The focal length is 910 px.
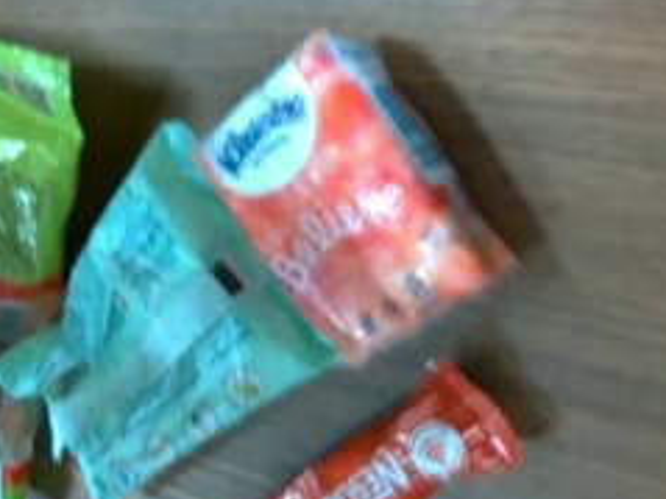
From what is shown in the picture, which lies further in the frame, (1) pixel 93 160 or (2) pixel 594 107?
(1) pixel 93 160

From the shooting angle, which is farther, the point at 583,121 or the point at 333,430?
the point at 333,430

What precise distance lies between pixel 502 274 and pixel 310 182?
0.182 ft

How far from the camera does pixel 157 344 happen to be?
0.846 ft

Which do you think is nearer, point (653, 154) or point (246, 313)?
point (653, 154)

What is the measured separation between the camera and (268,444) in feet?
0.934

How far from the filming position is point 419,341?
25.0 cm

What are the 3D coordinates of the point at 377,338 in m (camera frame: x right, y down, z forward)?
(0.012, 0.022, 0.226)

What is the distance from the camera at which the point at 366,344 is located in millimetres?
227

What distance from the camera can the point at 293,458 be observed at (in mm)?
280

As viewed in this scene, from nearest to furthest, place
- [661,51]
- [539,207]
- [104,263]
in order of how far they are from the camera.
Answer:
1. [661,51]
2. [539,207]
3. [104,263]

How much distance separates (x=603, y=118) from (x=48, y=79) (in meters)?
0.159

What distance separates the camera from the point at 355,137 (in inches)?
8.57

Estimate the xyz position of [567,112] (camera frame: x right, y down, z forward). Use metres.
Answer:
(0.057, -0.033, 0.217)

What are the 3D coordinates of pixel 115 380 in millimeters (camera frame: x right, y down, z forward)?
(-64, 39, 274)

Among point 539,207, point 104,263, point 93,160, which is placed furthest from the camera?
point 93,160

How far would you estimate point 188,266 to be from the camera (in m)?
0.245

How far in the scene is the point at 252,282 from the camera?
0.242 meters

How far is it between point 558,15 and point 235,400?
0.132 m

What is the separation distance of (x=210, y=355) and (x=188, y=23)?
3.94 inches

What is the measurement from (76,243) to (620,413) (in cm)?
19.0

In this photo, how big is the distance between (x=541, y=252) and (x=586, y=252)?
12 mm

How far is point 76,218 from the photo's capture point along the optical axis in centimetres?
31.3
